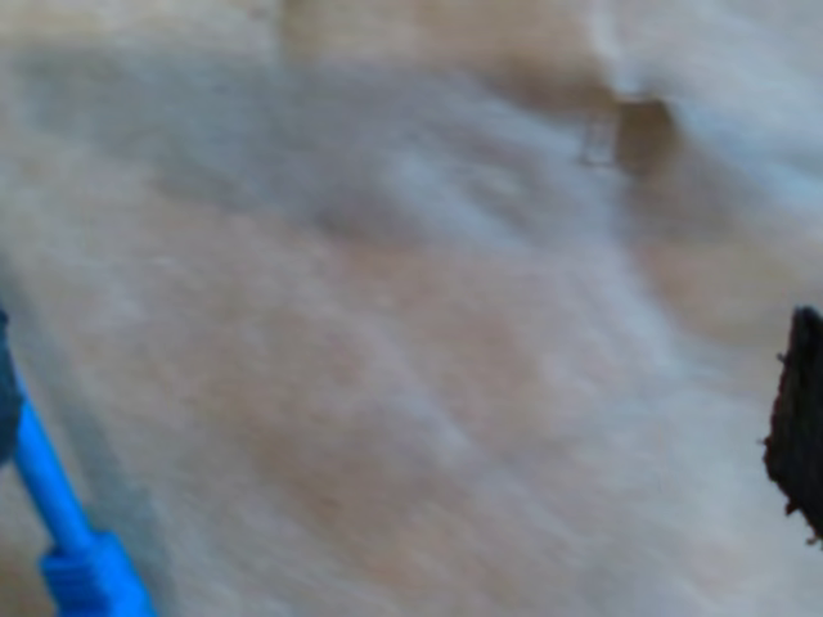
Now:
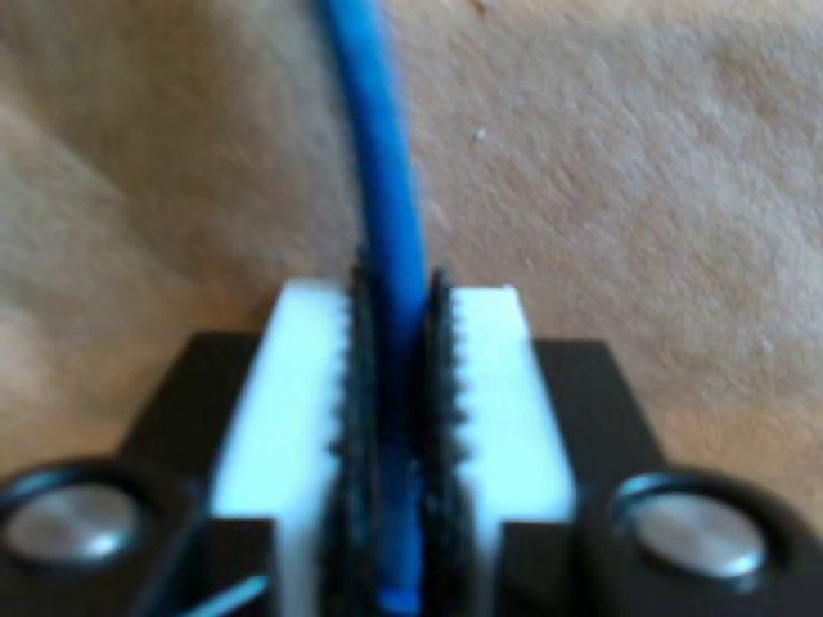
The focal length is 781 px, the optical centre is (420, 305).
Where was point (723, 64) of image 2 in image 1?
[326, 229]
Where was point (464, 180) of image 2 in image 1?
[158, 291]
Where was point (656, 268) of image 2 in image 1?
[291, 352]
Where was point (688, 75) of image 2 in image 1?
[304, 234]
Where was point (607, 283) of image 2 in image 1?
[259, 360]
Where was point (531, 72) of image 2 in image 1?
[200, 227]
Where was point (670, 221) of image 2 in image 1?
[299, 323]
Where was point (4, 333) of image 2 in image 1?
out of view
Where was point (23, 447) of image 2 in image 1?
out of view
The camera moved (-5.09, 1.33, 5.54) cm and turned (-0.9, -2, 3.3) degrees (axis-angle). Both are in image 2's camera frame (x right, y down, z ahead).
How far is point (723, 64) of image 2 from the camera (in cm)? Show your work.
Match in image 1: (326, 229)
Lens distortion: small
Without the rotation = (326, 229) rotated by (0.9, 2, -3.3) degrees = (349, 222)
Disparity in x = 349 - 723 = -374 px
Pixels from centre = 349 - 420 = -71 px
Depth = (focal length · move right - pixels from centre · move ahead) / disparity = (781 · (-5.09) - (-71) · 5.54) / (-374) = (-3975.29 - (-393.34)) / (-374) = -3581.95 / (-374) = 9.6 cm
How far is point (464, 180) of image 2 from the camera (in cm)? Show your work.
Match in image 1: (158, 291)
Lens distortion: small
Without the rotation = (158, 291) rotated by (0.9, 2, -3.3) degrees = (187, 293)
Disparity in x = 187 - 464 = -277 px
Pixels from centre = 187 - 420 = -233 px
Depth = (focal length · move right - pixels from centre · move ahead) / disparity = (781 · (-5.09) - (-233) · 5.54) / (-277) = (-3975.29 - (-1290.82)) / (-277) = -2684.47 / (-277) = 9.7 cm
